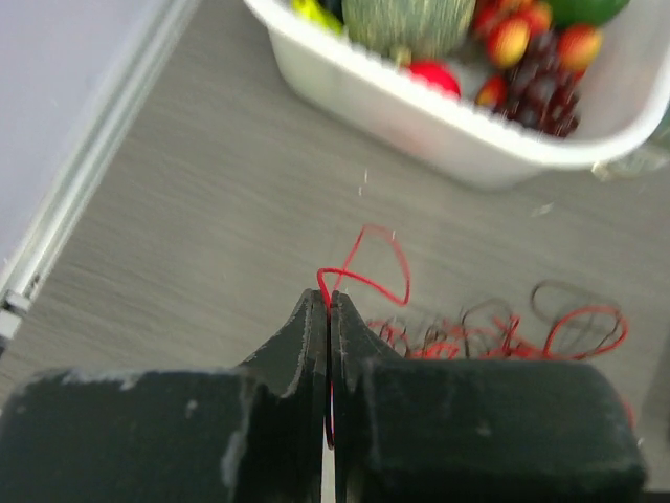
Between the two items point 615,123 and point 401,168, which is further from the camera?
point 401,168

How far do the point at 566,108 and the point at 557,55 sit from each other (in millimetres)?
58

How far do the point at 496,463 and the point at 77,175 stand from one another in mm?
471

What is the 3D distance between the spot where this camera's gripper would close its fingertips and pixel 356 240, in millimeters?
260

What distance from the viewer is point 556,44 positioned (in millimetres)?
376

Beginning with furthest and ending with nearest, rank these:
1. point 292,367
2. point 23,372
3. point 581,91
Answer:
1. point 581,91
2. point 23,372
3. point 292,367

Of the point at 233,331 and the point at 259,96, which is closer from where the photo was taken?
the point at 233,331

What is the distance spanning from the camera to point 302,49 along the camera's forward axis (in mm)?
318

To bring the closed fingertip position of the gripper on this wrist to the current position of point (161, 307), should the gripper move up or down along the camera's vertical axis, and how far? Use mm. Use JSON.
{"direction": "down", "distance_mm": 32}

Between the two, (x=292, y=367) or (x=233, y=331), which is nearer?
(x=292, y=367)

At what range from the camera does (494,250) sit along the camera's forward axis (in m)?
0.412

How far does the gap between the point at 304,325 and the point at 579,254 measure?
400mm

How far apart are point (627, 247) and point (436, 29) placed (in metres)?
0.294

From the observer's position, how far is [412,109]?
30.6 centimetres

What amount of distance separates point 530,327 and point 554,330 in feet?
0.080

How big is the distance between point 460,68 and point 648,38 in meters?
0.157

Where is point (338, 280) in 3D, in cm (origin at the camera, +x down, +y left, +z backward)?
(2.6, -0.2, -39.9)

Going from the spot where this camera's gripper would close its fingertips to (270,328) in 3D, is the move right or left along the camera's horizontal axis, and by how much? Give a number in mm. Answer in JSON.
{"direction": "left", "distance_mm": 58}

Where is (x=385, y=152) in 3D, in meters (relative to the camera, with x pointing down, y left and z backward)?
(-0.104, -0.051, -0.424)

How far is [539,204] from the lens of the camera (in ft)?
1.389

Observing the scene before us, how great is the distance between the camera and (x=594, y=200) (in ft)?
1.403

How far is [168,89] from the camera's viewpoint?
0.424m

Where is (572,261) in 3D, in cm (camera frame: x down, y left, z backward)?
(0.8, -24.0, -41.4)

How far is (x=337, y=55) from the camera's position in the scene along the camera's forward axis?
28.0cm

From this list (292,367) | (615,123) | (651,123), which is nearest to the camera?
(292,367)

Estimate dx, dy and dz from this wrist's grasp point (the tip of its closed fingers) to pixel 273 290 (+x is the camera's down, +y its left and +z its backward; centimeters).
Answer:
(1.7, 5.6, -24.4)

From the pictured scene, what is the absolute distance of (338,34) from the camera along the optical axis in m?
0.371
